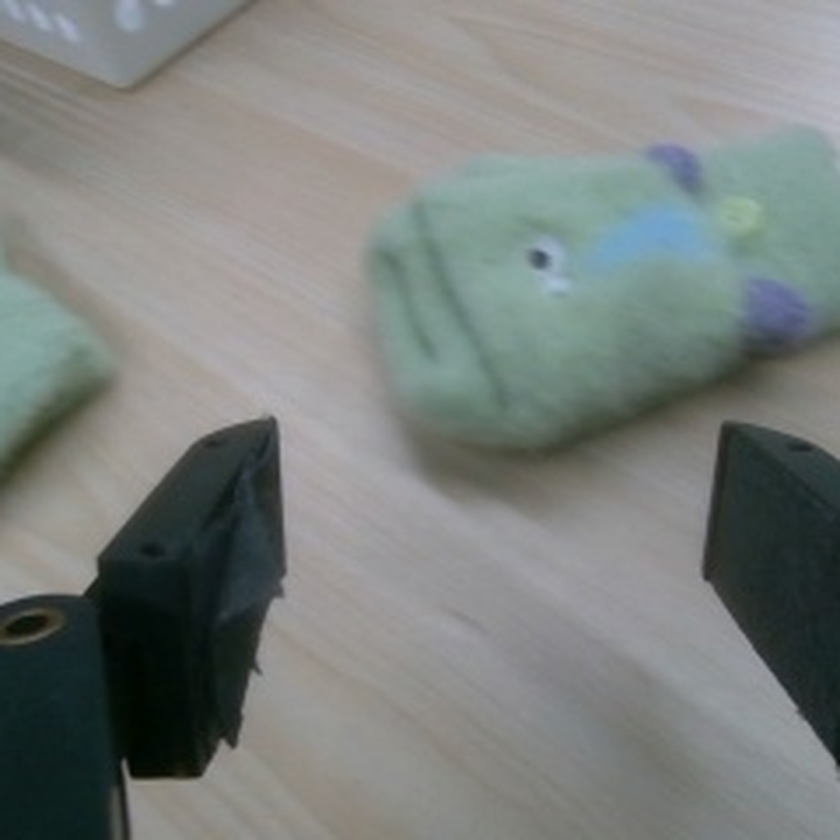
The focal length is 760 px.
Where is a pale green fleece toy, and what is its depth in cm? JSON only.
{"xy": [589, 278], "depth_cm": 15.7}
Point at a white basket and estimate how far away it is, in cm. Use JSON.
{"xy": [103, 36], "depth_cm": 23.7}
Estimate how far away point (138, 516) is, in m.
0.075
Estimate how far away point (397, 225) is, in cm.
17.0
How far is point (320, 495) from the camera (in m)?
0.164
